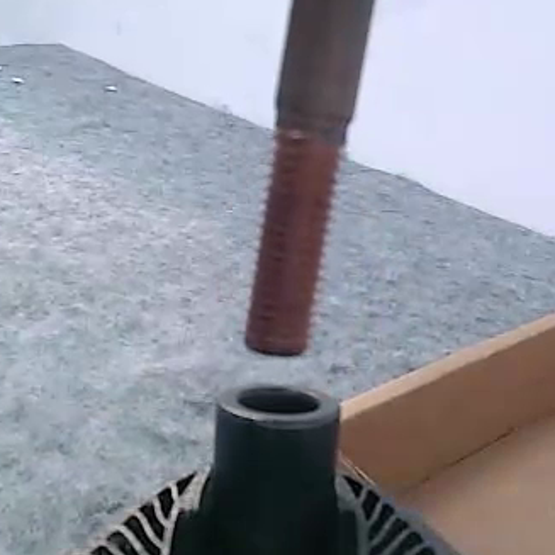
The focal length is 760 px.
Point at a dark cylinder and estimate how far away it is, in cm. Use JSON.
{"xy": [269, 504], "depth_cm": 11.1}
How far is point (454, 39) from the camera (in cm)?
45.4
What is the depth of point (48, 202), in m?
0.369
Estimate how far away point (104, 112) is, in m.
0.520
